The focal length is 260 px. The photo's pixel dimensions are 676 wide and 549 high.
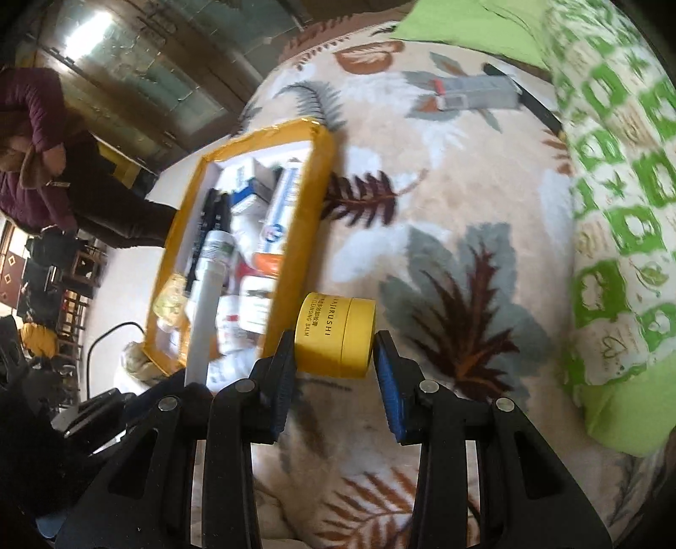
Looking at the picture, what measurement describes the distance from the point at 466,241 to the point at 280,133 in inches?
9.72

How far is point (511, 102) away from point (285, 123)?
26.2cm

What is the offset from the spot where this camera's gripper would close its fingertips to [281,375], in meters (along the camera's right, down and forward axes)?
(-0.020, -0.001, -0.043)

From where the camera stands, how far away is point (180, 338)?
27.3cm

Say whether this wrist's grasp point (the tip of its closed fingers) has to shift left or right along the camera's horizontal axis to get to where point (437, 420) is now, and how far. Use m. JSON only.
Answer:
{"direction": "right", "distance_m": 0.028}

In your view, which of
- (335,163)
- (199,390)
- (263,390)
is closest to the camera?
(263,390)

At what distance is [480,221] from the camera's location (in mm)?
185

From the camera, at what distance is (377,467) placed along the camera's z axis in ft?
0.540

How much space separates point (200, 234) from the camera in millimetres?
321

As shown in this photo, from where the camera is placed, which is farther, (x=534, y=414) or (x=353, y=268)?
(x=353, y=268)

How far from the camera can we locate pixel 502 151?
0.607 feet

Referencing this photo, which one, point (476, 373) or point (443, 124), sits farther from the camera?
point (443, 124)

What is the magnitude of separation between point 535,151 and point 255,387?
0.908ft

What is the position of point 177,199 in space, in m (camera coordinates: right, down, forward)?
(-1.098, -0.530, 1.514)

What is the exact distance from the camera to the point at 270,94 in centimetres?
40.9

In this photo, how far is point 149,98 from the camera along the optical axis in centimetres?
106.5

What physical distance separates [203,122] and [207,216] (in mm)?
1528

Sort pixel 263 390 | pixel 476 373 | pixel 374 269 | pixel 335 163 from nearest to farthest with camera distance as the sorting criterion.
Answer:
1. pixel 263 390
2. pixel 476 373
3. pixel 374 269
4. pixel 335 163

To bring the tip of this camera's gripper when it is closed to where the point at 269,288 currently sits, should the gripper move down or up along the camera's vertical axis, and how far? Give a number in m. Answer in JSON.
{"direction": "up", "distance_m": 0.026}

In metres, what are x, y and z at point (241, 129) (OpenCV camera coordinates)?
(-0.176, -0.274, 0.409)

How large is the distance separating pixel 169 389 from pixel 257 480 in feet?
0.577

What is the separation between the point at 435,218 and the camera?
0.663 feet

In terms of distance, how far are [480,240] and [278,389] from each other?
0.592ft

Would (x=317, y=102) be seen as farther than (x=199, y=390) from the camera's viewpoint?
Yes

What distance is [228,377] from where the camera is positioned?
0.694 feet

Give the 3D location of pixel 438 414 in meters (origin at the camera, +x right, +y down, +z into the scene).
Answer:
(0.030, 0.040, 0.063)

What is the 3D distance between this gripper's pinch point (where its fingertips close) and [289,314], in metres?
0.102
